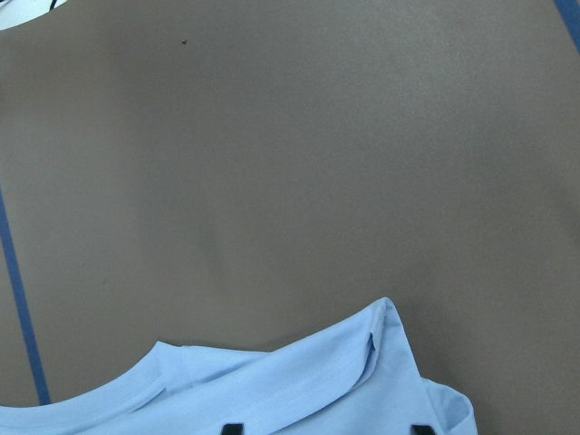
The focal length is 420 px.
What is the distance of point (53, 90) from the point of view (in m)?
0.318

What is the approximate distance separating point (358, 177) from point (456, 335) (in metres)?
0.104

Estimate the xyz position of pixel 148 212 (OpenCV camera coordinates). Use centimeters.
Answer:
(-9.8, -0.3, 28.8)

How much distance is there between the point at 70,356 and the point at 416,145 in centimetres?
27.3

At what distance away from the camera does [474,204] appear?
0.760ft

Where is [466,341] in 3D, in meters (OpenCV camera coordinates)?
(0.095, 0.068, 0.227)

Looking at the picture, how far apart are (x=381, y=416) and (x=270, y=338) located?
0.251 feet

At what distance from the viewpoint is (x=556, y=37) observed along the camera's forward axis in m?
0.227

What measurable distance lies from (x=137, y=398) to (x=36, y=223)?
15.0cm

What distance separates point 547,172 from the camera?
0.731 feet

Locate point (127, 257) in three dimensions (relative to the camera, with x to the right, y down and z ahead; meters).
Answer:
(-0.113, 0.029, 0.289)

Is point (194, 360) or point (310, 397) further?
point (194, 360)

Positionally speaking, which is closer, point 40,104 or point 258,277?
point 258,277

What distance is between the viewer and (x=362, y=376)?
0.238 metres

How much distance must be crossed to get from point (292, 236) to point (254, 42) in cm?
13.1

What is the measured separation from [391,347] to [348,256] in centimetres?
5.6

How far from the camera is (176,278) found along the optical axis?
0.911ft

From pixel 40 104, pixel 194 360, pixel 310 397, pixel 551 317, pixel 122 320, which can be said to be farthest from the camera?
pixel 40 104

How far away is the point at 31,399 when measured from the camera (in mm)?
300

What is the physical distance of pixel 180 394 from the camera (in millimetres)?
266

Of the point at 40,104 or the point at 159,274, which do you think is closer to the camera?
the point at 159,274

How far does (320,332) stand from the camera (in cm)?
24.5

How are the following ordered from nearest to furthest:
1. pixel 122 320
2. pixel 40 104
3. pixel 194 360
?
pixel 194 360 → pixel 122 320 → pixel 40 104
